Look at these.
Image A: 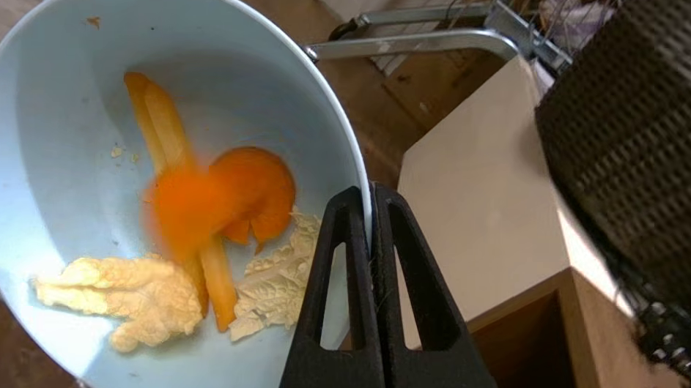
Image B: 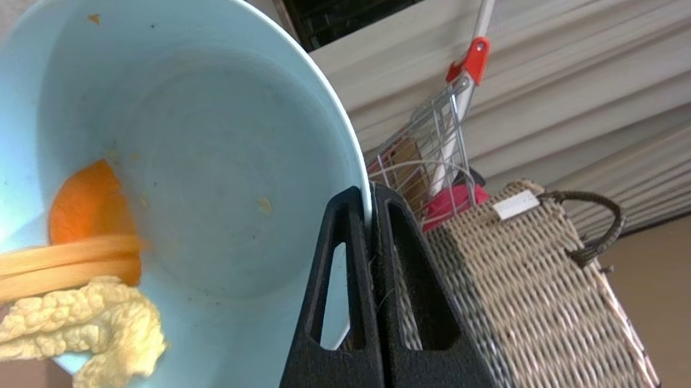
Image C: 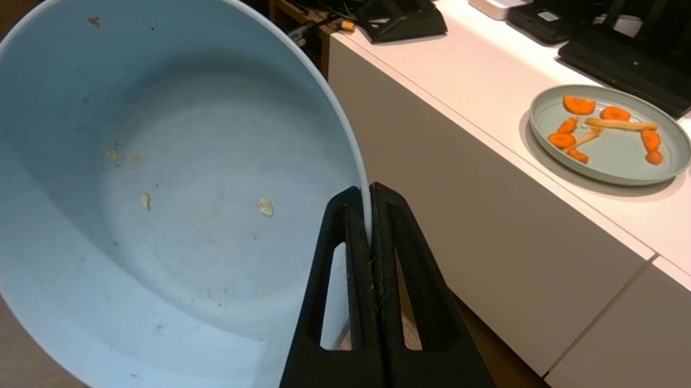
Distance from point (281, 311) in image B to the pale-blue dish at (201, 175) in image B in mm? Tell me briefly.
Roughly 61 mm.
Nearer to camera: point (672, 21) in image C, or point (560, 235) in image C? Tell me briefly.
Point (560, 235) in image C.
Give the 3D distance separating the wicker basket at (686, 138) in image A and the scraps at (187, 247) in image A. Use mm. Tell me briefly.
roughly 465 mm
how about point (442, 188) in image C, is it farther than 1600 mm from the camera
no
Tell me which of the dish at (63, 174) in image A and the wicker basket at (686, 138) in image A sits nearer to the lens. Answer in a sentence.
Pretty sure it's the dish.
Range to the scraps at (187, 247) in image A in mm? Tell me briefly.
About 171 mm from the camera.
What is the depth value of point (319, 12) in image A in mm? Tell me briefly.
Approximately 1655 mm.
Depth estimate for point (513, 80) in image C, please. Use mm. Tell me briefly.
Estimated at 735 mm.
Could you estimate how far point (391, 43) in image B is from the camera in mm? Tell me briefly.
Roughly 1589 mm from the viewpoint.
